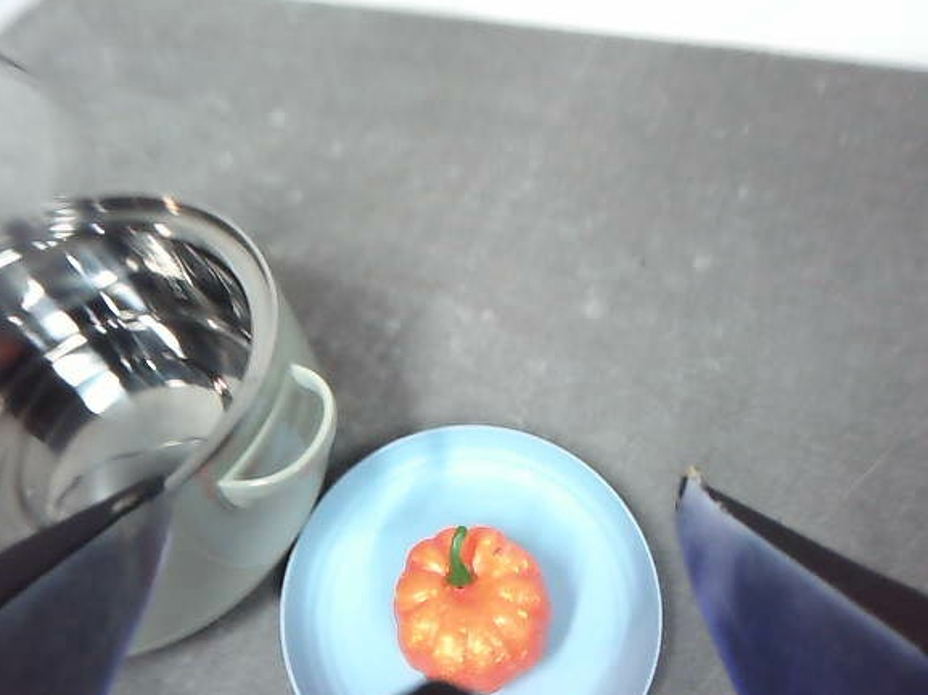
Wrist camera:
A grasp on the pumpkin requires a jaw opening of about 3 in.
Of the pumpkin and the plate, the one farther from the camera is the plate.
